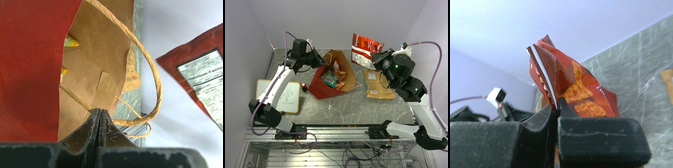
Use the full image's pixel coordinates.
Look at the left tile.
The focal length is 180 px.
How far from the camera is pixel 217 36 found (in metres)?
0.240

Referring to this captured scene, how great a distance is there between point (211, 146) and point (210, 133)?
63mm

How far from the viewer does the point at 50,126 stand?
153mm

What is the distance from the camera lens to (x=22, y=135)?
6.26 inches

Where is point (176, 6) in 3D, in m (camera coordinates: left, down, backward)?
(-0.259, -0.307, -0.715)

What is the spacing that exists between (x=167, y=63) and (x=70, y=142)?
0.230 m

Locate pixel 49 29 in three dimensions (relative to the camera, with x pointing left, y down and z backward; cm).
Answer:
(5.3, -4.6, -15.1)

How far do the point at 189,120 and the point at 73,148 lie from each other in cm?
80.2

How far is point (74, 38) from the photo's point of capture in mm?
343

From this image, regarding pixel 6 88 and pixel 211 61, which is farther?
pixel 211 61

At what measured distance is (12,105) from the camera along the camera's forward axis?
0.524 ft

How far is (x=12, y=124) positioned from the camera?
160 mm

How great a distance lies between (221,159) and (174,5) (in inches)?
26.03

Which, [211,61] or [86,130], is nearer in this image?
[86,130]

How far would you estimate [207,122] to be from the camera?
73.0 cm

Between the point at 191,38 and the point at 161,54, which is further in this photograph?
the point at 161,54

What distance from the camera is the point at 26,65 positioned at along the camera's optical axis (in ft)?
0.502

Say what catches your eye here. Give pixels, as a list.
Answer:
- cord handle [157,72]
